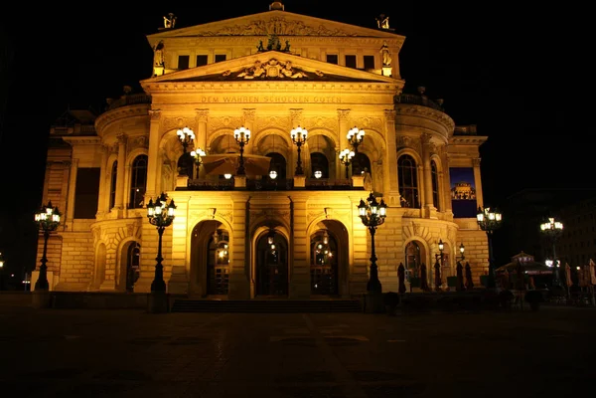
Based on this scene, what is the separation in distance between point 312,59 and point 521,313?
2360 cm

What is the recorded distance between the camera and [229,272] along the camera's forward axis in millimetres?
33375

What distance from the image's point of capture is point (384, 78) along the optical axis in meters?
39.2

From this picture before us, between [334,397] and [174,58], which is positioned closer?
[334,397]

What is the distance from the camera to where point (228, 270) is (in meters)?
36.8

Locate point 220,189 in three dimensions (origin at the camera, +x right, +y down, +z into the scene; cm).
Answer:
(-516, -62, 3403)

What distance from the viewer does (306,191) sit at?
33719 millimetres

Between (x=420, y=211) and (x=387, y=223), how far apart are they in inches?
237

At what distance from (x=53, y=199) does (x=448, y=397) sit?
5069 centimetres

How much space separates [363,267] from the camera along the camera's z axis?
3416 cm

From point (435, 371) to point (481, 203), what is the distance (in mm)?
42052

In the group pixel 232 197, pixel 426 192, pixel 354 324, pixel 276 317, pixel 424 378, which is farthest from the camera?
pixel 426 192

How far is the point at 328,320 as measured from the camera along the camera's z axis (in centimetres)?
2116

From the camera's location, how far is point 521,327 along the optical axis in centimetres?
1681

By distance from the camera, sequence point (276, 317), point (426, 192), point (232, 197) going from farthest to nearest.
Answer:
1. point (426, 192)
2. point (232, 197)
3. point (276, 317)

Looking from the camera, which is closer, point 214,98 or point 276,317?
point 276,317

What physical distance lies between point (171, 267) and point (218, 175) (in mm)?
8358

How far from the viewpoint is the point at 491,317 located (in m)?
21.9

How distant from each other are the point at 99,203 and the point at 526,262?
1458 inches

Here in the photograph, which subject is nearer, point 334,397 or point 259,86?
point 334,397

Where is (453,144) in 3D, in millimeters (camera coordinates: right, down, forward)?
(15101, -5259, 49938)

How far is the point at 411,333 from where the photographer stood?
1516cm

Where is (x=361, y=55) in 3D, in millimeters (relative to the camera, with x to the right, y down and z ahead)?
(5456, -12416, 44469)
